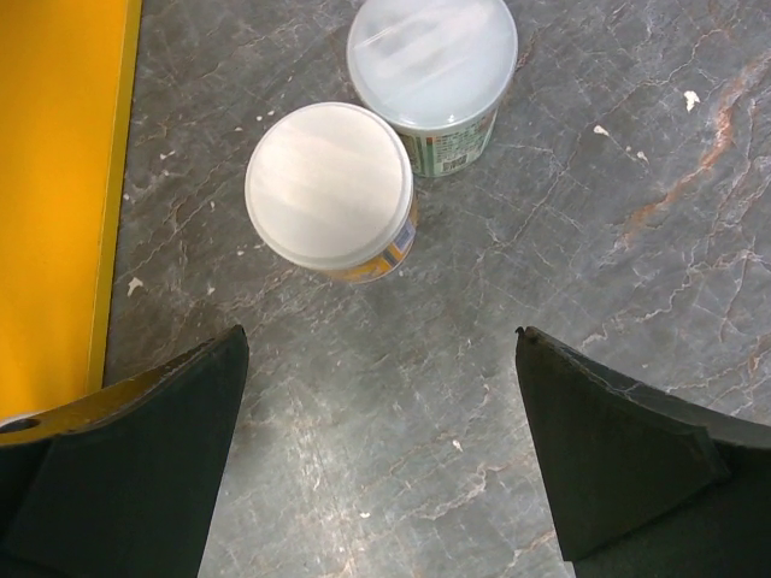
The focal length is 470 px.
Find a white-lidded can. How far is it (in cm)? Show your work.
Position in the image: (431, 63)
Edges: (355, 88), (506, 88)
Span in pixels = 506 - 355 = 151 px
Physical span ≈ 5.9 cm
Distance = focal length * physical span / span in pixels = 470 * 5.9 / 151 = 18.4 cm
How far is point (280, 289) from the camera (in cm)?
25.5
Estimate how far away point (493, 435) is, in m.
0.237
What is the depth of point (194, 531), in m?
0.109
